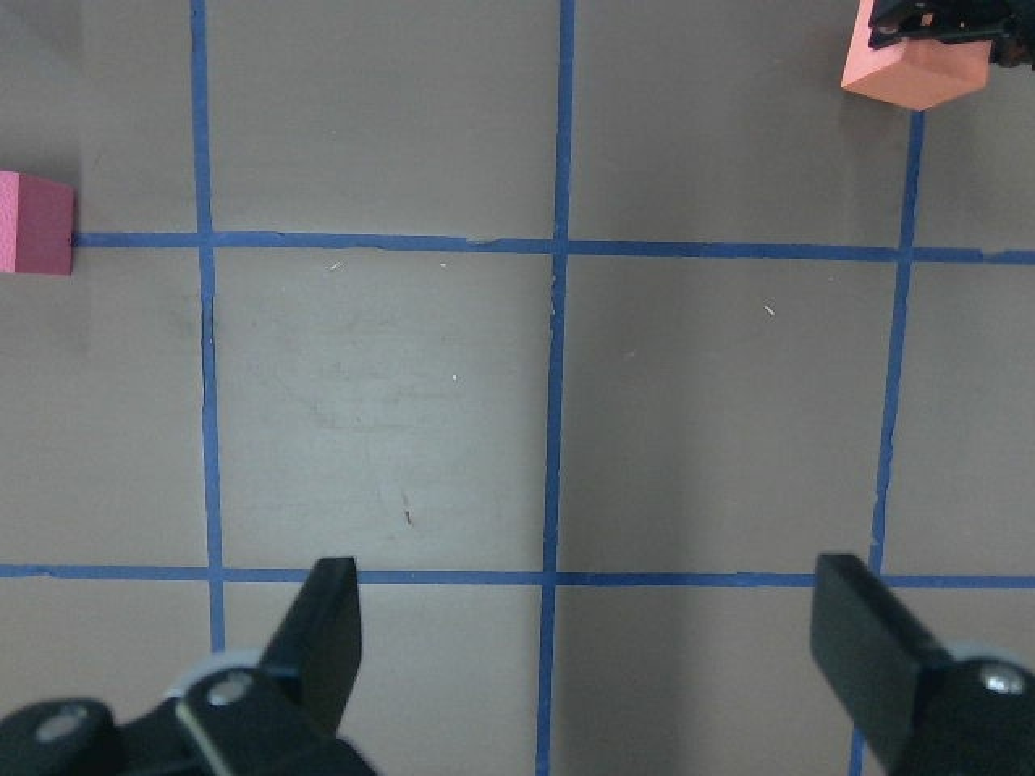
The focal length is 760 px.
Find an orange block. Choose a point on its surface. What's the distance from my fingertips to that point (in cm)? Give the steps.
Where the fingertips would meet: pixel (585, 569), depth ≈ 15.9 cm
Orange block: pixel (914, 73), depth ≈ 44.3 cm
Forward = object depth - fingertip depth = 44.3 - 15.9 = 28.4 cm
Right of the fingertips ≈ 21.4 cm
Down from the fingertips ≈ -22.2 cm
Distance = √(forward² + right² + down²) = √(28.4² + 21.4² + (-22.2)²) = 41.9 cm
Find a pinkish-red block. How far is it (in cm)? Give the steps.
Location: (34, 202)
Edge pixels: (37, 178), (37, 272)
Apparent size = 272 - 178 = 94 px
Real size ≈ 5.7 cm
Depth = focal length · real size / apparent size = 760 · 5.7 / 94 = 46.1 cm
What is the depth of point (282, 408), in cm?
52.7
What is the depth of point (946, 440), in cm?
54.4
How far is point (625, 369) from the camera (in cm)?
53.0
